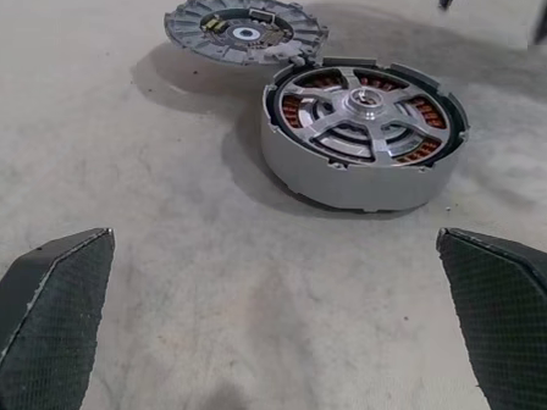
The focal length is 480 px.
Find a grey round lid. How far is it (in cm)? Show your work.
Pixel: (238, 29)
Opposite edges: (165, 28), (326, 28)
Size in pixels = 326 - 165 = 161 px
Real size ≈ 9.2 cm
Depth = focal length * real size / size in pixels = 480 * 9.2 / 161 = 27.4 cm
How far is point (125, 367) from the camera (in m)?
0.153
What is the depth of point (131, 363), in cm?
15.4
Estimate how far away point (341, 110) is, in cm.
21.3
